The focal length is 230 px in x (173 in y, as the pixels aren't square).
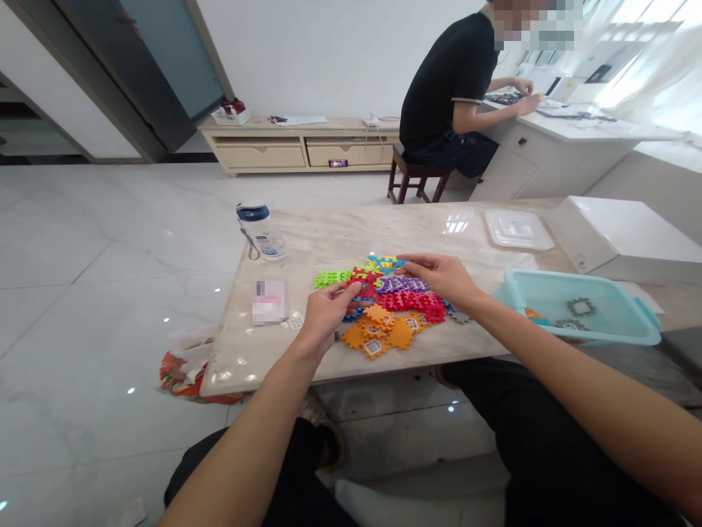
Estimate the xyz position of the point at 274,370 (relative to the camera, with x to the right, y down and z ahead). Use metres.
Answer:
(-0.095, 0.178, 0.306)

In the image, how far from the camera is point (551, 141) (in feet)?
2.530

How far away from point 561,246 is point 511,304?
1.603 ft

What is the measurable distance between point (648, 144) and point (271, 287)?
154.3 cm

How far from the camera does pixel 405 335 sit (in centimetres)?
48.4

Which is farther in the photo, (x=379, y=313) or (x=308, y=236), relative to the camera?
(x=308, y=236)

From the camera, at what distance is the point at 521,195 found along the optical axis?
1.005 m

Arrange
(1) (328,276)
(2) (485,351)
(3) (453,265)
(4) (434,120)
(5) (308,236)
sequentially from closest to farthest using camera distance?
(3) (453,265)
(2) (485,351)
(1) (328,276)
(5) (308,236)
(4) (434,120)

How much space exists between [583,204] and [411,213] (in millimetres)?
519

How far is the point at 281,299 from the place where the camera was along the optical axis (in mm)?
571

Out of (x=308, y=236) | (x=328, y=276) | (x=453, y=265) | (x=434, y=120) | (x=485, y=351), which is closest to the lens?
(x=453, y=265)

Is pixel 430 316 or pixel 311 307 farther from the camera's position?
pixel 430 316

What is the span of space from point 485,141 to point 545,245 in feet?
2.558

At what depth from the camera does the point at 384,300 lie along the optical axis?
1.813 ft

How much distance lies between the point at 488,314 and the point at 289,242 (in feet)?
1.919

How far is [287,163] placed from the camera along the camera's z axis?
69.97 inches

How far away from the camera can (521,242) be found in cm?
70.7

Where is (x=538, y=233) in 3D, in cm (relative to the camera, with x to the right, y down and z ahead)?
(63.7, -13.4, 73.0)

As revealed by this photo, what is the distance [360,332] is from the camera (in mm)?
499

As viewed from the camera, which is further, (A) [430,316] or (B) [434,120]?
(B) [434,120]

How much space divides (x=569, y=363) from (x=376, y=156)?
1938mm

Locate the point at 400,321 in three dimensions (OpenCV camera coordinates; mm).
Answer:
(112, 171, 509)

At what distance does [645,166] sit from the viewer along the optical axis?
890 millimetres
